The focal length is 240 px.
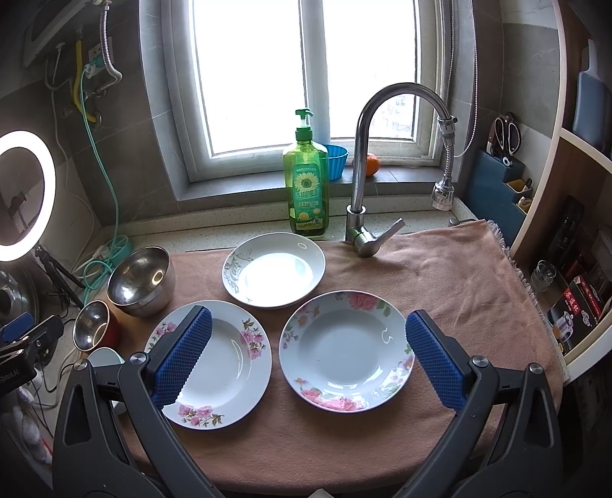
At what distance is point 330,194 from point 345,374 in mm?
431

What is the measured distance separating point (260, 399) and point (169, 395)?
0.787 ft

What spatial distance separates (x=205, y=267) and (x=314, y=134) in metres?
0.444

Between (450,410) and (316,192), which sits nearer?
(450,410)

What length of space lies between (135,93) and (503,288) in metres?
0.912

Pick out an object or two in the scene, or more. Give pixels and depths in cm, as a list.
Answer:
- steel faucet (359,184): 40.5 cm
- green soap bottle (306,188): 46.8 cm
- blue utensil holder (500,188): 42.7 cm
- leaf plate (274,270): 42.8 cm
- large flowered plate (214,364): 28.5 cm
- steel bowls (142,282): 36.3 cm

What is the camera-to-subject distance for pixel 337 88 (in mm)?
558

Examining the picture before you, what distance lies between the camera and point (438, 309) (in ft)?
1.100

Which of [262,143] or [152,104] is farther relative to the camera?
[262,143]

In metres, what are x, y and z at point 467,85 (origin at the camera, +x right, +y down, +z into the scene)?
(0.427, -0.415, 0.411)

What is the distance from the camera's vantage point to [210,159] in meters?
0.619

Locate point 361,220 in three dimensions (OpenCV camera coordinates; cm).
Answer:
(10.5, -4.1, 45.0)

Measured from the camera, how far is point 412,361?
0.251 metres

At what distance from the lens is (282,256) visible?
17.86 inches

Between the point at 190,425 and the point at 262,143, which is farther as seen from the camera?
the point at 262,143

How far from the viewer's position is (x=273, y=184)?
0.591m

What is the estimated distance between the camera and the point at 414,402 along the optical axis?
0.770ft

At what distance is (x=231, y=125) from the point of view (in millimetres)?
594
